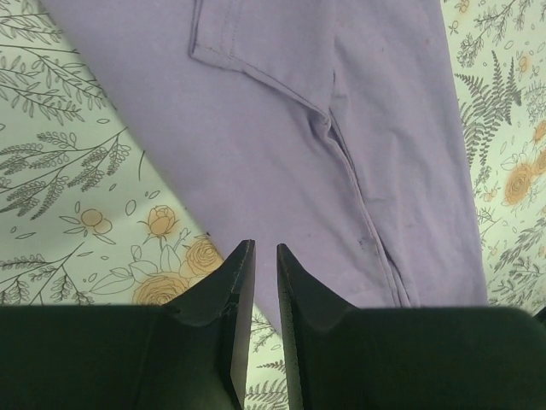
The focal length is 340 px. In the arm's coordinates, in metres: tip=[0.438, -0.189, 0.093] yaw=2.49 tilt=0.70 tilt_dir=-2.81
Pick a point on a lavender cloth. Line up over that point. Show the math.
Lavender cloth: at (299, 121)
Going straight down, the gripper lands at: (214, 203)
Offset right in the image ≈ 0.058 m
Offset up in the image ≈ 0.051 m
Image right, in the arm's axes = (cos(yaw), sin(yaw)) = (cos(2.49), sin(2.49)) = (-0.795, 0.606)
Image up, in the arm's axes = (-sin(yaw), cos(yaw)) = (-0.606, -0.795)
Move = offset right * image right + offset up * image up = 0.058 * (-0.795, 0.606) + 0.051 * (-0.606, -0.795) = (-0.077, -0.005) m
New position = tip + move = (0.438, -0.189) + (-0.077, -0.005) = (0.361, -0.194) m
Length of the move = sqrt((-0.077)^2 + (-0.005)^2) = 0.077 m
Lined up before the move (within 0.02 m)? 0.077 >= 0.02, so no
